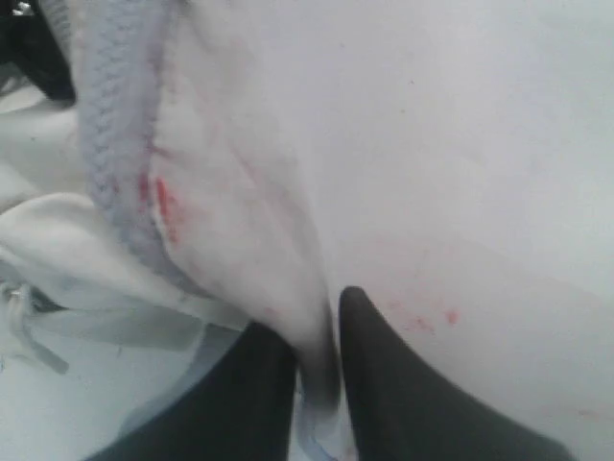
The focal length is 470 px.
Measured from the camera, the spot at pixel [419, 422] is 6.4 cm away.
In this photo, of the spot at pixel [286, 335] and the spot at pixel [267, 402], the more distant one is the spot at pixel [286, 335].
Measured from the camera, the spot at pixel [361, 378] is 8.8 cm away.
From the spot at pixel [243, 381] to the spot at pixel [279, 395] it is 1.1 cm.
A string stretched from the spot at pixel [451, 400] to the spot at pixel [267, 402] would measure 2.8 cm.
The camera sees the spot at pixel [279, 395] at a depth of 8.7 cm.
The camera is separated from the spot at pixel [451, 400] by 7.1 cm.
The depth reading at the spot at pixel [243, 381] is 7.9 cm.
